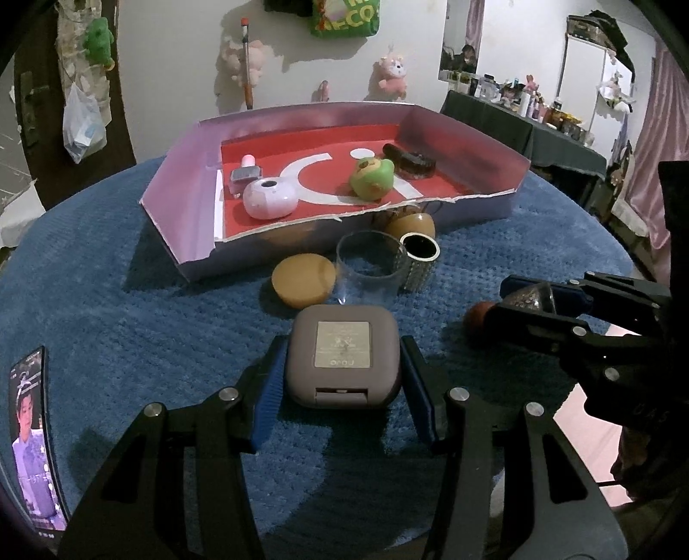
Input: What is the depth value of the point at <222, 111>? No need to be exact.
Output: Depth: 41 inches.
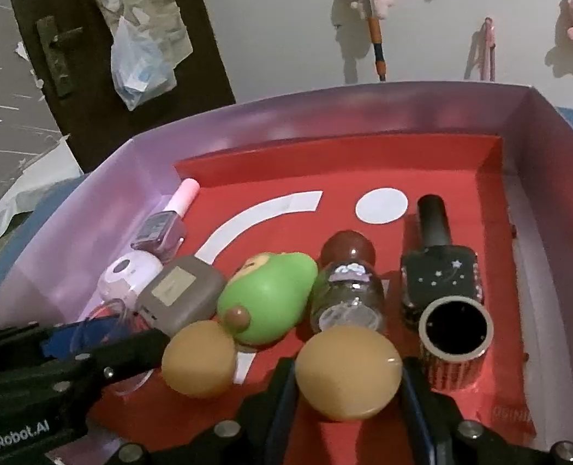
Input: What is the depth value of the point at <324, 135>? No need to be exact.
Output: Depth: 9 inches.
